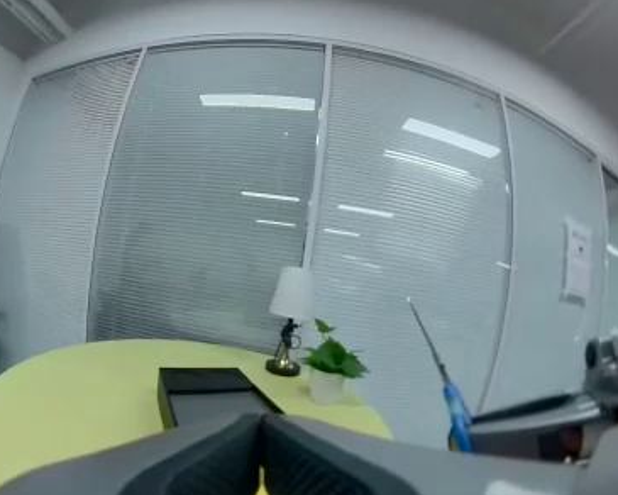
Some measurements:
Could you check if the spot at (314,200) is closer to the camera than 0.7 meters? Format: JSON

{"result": false}

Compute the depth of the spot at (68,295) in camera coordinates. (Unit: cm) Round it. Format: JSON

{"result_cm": 97}

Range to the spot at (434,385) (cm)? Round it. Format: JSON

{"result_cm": 113}

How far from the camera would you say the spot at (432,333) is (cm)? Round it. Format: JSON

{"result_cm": 116}

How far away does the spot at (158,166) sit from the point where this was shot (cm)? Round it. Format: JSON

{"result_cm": 113}

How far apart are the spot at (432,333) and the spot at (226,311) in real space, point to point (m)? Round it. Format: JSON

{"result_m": 0.98}

